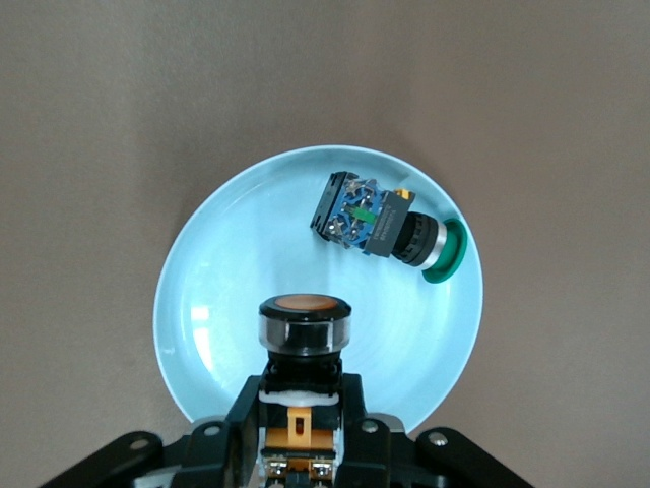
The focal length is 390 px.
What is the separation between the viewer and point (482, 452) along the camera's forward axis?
103 millimetres

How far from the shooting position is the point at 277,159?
0.616 ft

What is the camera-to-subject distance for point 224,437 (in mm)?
113

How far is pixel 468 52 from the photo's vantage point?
8.73 inches

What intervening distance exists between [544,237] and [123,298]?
0.26 meters

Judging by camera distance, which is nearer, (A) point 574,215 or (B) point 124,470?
(B) point 124,470

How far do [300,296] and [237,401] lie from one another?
47mm

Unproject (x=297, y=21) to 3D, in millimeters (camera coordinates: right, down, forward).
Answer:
(-16, -113, 195)

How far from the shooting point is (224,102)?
0.637 feet

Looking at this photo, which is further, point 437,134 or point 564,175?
point 564,175

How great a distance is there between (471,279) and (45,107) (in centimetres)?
23.5

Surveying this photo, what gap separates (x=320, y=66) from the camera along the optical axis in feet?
0.67

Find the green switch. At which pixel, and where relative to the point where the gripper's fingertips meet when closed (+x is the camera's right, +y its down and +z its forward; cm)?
[386,227], offset (4.0, -7.3, 3.5)

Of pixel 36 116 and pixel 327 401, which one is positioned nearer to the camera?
pixel 327 401

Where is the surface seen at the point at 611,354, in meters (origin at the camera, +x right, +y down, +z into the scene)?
(0.219, 0.082, 0.301)

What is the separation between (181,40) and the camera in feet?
0.60

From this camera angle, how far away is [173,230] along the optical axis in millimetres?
200

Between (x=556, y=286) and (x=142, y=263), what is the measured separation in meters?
0.27
